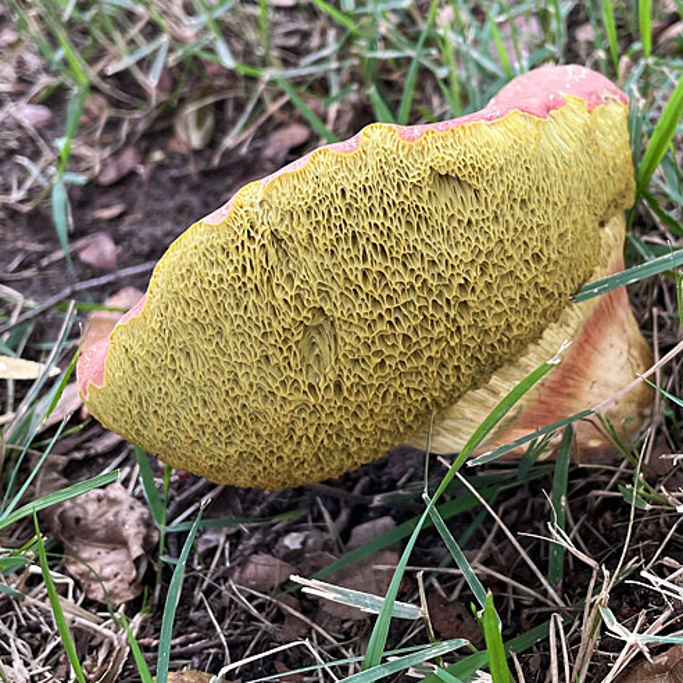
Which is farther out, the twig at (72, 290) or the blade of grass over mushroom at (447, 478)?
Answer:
The twig
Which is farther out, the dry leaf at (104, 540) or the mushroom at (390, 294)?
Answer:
The dry leaf
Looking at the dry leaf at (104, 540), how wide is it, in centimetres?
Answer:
2.5 centimetres
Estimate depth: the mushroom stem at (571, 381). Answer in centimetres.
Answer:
23.5 centimetres
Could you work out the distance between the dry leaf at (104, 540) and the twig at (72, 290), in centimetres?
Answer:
7.4 centimetres
